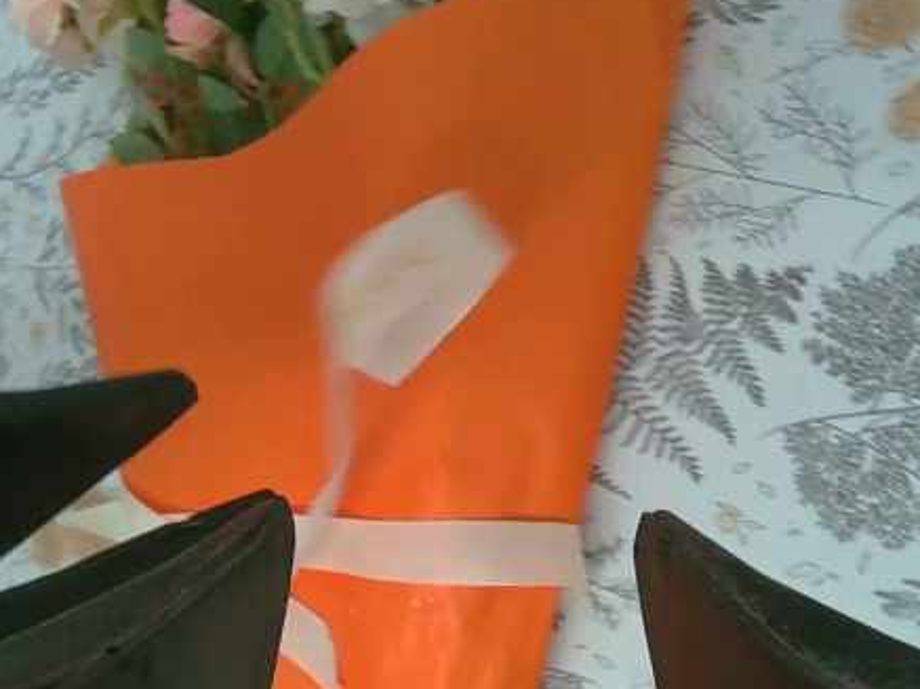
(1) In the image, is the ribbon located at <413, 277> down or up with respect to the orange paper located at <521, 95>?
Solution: Down.
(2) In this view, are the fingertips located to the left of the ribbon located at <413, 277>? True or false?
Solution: False.
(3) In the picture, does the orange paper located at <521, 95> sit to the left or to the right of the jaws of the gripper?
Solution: Right.
